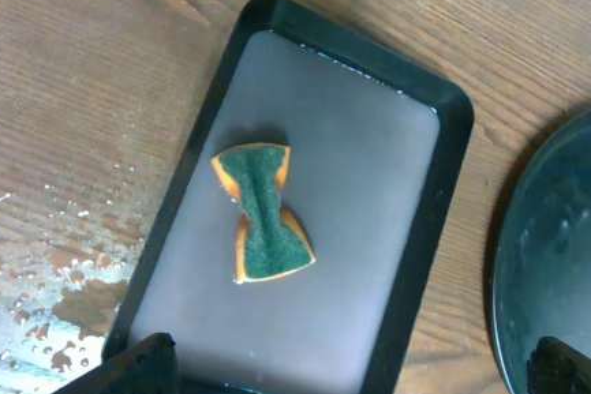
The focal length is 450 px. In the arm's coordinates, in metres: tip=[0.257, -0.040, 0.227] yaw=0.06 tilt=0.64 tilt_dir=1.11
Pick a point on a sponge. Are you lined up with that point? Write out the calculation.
Sponge: at (273, 248)
Where the gripper would land if it went straight down: (240, 278)
Offset right in the image: about 0.020 m
Offset up in the image: about 0.020 m
Image right, in the arm's axes = (cos(yaw), sin(yaw)) = (cos(0.06), sin(0.06)) = (0.998, 0.060)
Image up, in the arm's axes = (-sin(yaw), cos(yaw)) = (-0.060, 0.998)
Move = offset right * image right + offset up * image up = 0.020 * (0.998, 0.060) + 0.020 * (-0.060, 0.998) = (0.019, 0.021) m
Target = tip + move = (0.257, -0.040) + (0.019, 0.021) = (0.276, -0.019) m
Length of the move = sqrt(0.019^2 + 0.021^2) = 0.028 m
Lined up (within 0.02 m)? 0.028 >= 0.02, so no
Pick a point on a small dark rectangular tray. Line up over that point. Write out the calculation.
Small dark rectangular tray: at (273, 15)
Where the gripper would land if it went straight down: (240, 278)
Offset right in the image: about 0.017 m
Offset up in the image: about 0.186 m
Image right, in the arm's axes = (cos(yaw), sin(yaw)) = (cos(0.06), sin(0.06)) = (0.998, 0.060)
Image up, in the arm's axes = (-sin(yaw), cos(yaw)) = (-0.060, 0.998)
Move = offset right * image right + offset up * image up = 0.017 * (0.998, 0.060) + 0.186 * (-0.060, 0.998) = (0.006, 0.187) m
Target = tip + move = (0.257, -0.040) + (0.006, 0.187) = (0.263, 0.147) m
Length of the move = sqrt(0.006^2 + 0.187^2) = 0.187 m
Already lined up (within 0.02 m)? 0.187 >= 0.02, so no
